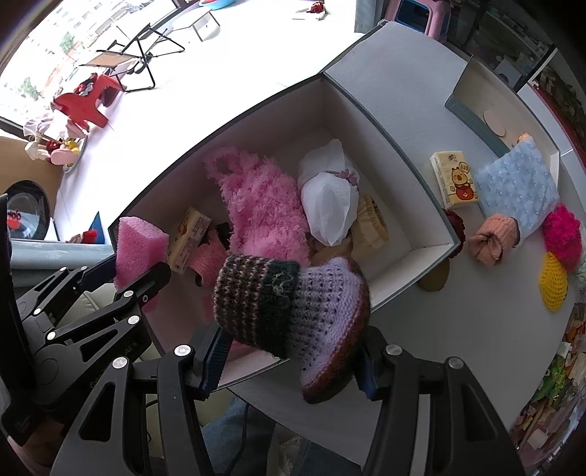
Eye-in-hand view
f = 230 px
How much depth separates the dark striped brim at (289,304) from the yellow tissue pack at (454,179), in mm?
=> The yellow tissue pack at (454,179) is 133mm farther back.
Is the fluffy pink bag at (260,208) further back in the scene than the white cap at (329,204)?
=> Yes.
Between the grey table at (457,329) and the spot at (323,178), which is nearer the lens?
=> I'd say the spot at (323,178).
I want to know how far the spot at (300,359) is from the camera. (Unit: mm)
=> Maybe 77mm.
Report the depth value at the spot at (223,188). (Unit: mm)
=> Close to 194mm.
What's the distance to the spot at (294,205) from the camera position, in mm?
=> The camera is 198mm from the spot at (294,205).
